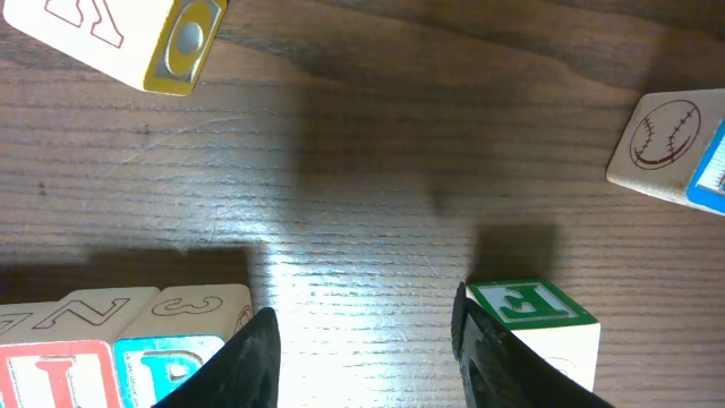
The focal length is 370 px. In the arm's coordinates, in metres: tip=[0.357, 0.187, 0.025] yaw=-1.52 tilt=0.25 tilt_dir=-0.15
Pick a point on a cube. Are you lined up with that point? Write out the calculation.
Cube: at (142, 40)
Going straight down, the gripper lands at: (354, 286)
Error right in the image ≈ -0.047 m
Error up in the image ≈ 0.072 m
Image right, in the arm's axes = (cos(yaw), sin(yaw)) = (cos(-1.52), sin(-1.52)) = (0.051, -0.999)
Image up, in the arm's axes = (-sin(yaw), cos(yaw)) = (0.999, 0.051)
Move = error right * image right + error up * image up = -0.047 * (0.051, -0.999) + 0.072 * (0.999, 0.051) = (0.070, 0.051) m
Target = tip + move = (0.357, 0.187) + (0.070, 0.051) = (0.427, 0.238) m
Length of the move = sqrt(0.070^2 + 0.051^2) = 0.087 m
Lined up (within 0.02 m)? 0.087 >= 0.02, so no
